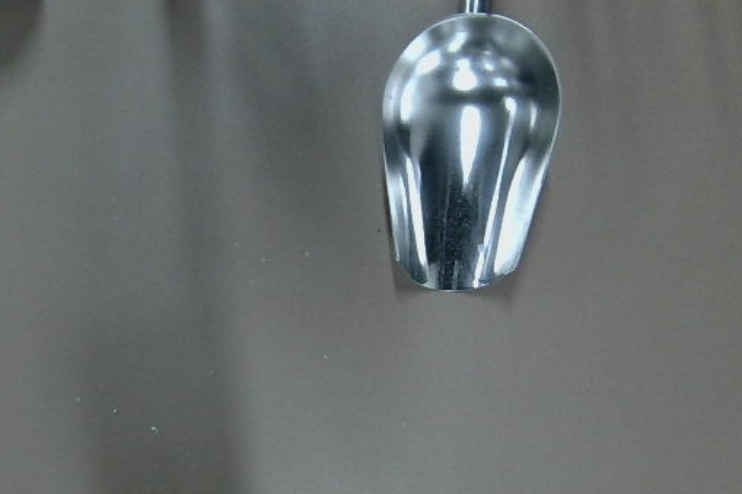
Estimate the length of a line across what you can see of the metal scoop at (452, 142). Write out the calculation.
Actual span ≈ 9.4 cm
Opposite edges: (384, 142), (553, 142)
Apparent span = 553 − 384 = 169 px
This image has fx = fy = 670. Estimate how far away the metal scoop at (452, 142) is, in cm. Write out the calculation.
Distance from the camera = focal length × actual span / apparent span = 670 × 9.4 / 169 = 37.3 cm
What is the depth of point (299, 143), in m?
0.415
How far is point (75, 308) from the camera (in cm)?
42.2
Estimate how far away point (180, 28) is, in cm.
42.1
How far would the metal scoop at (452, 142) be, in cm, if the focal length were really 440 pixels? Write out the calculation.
Distance from the camera = focal length × actual span / apparent span = 440 × 9.4 / 169 = 24.5 cm
